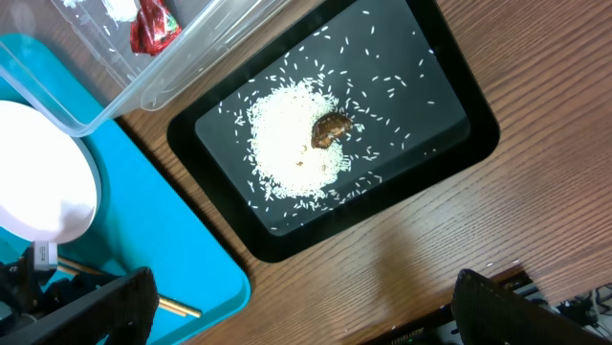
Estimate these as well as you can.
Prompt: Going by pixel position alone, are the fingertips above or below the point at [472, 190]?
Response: below

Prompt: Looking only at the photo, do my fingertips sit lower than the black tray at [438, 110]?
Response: yes

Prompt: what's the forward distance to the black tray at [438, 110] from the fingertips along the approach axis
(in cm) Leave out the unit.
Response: 22.5

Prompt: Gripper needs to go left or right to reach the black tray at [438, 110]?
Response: right

